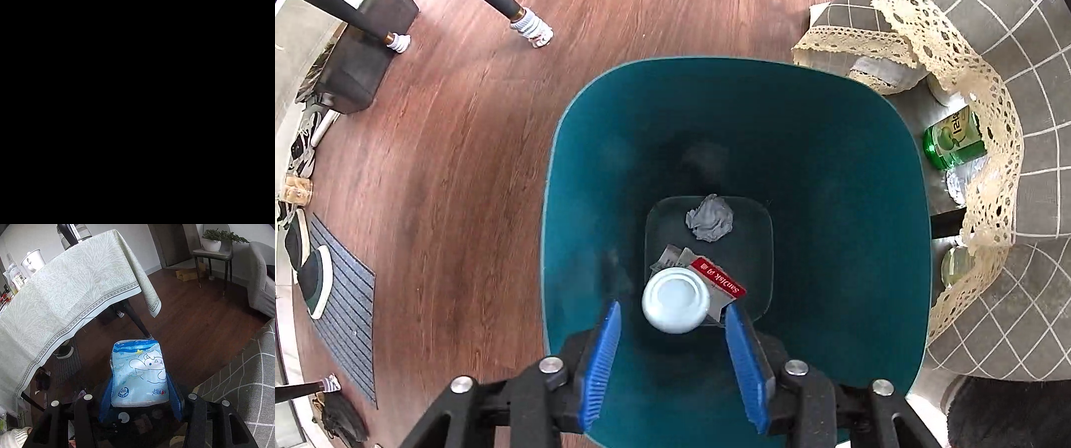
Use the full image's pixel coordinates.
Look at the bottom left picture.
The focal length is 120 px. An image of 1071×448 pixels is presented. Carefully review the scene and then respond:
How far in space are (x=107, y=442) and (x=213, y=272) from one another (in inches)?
80.36

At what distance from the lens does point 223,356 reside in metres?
0.572

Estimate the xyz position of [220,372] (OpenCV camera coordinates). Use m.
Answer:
(0.153, 0.065, 0.168)

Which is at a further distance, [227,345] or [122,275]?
[227,345]

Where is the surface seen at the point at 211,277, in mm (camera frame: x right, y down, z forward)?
(967, -790, 1178)

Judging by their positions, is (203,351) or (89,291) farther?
(203,351)

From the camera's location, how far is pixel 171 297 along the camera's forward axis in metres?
1.158

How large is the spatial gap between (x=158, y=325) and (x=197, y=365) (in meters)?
0.453

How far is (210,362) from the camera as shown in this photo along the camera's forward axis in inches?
23.04

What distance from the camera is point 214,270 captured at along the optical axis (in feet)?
3.805

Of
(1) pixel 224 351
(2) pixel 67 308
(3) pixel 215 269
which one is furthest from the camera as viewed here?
(3) pixel 215 269

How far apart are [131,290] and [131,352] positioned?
0.360 metres

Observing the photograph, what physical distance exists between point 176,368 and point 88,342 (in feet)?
2.896

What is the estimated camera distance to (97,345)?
1030mm

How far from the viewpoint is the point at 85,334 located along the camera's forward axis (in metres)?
1.227

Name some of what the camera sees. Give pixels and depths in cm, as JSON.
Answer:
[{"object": "pale green cloth", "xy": [63, 295], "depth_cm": 32.5}]

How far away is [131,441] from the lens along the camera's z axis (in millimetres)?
421

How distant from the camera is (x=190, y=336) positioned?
0.758 m
